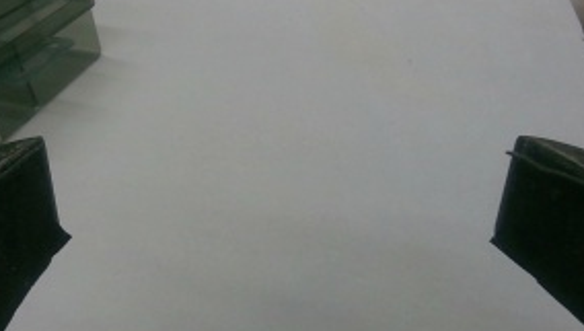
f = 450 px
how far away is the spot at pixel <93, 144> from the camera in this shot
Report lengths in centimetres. 20.9 cm or so.
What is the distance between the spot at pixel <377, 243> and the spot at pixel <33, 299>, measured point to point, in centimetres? Looks like 12.6 cm.
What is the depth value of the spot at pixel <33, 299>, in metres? I'd estimate 0.149 m.
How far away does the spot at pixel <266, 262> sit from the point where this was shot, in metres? About 0.164 m.
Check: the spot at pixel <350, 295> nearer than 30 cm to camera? Yep
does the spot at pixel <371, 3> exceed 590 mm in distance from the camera Nope
